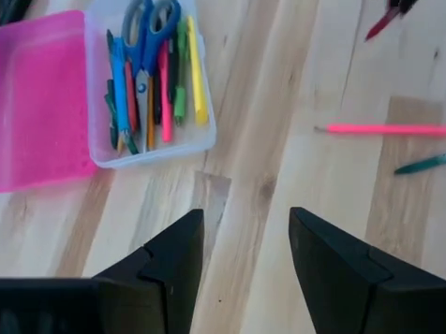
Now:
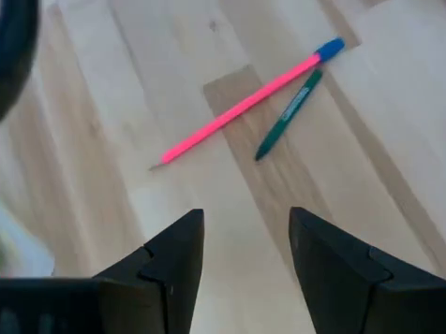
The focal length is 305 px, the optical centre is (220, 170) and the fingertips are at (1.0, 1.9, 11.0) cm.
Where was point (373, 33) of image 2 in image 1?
out of view
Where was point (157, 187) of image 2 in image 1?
[310, 143]
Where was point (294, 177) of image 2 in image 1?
[415, 204]
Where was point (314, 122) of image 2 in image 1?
out of view
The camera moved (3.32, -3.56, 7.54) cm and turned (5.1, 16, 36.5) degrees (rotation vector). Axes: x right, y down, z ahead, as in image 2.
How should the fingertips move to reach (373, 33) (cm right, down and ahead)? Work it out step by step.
Same point in image 1: out of view, so can't triangulate
Estimated depth ≈ 24.6 cm
Right of the camera ≈ 12.5 cm
Down from the camera ≈ -11.2 cm
From the fingertips = (right, down, depth) - fingertips = (12.5, -11.2, 24.6) - (1.0, 1.9, 11.0) = (11.5, -13.1, 13.6) cm
Would closing now pinch that exact spot? no
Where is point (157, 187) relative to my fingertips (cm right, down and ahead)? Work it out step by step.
Same point in image 1: (310, 143)
Lens distortion: small
With the camera's turn undone = (310, 143) rotated by (-5.1, -16, -36.5) degrees = (204, 149)
Shift in x = 204 - 157 = 47 px
Pixels from centre = 204 - 220 = -16 px
Depth = (focal length × move right - pixels from centre × move ahead) / shift = (305 × 3.32 - (-16) × 7.54) / 47 = (1012.6 - (-120.64)) / 47 = 1133.24 / 47 = 24.1 cm
Right of the camera = (x - centre x) × depth / focal length = (157 - 220) × 24.1 / 305 = -5.0 cm
Down from the camera = (y - centre y) × depth / focal length = (187 - 170) × 24.1 / 305 = 1.3 cm
From the fingertips = (right, down, depth) - fingertips = (-5.0, 1.3, 24.1) - (1.0, 1.9, 11.0) = (-6.0, -0.6, 13.1) cm
Would closing now pinch that exact spot? no
